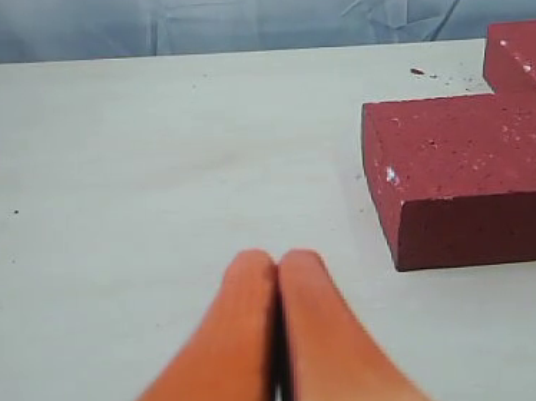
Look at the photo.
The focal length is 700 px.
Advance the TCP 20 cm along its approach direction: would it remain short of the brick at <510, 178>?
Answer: Yes.
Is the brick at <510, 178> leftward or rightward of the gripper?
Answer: Right.
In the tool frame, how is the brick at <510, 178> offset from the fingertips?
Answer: 13.5 cm to the right / 9.9 cm down / 26.0 cm forward.
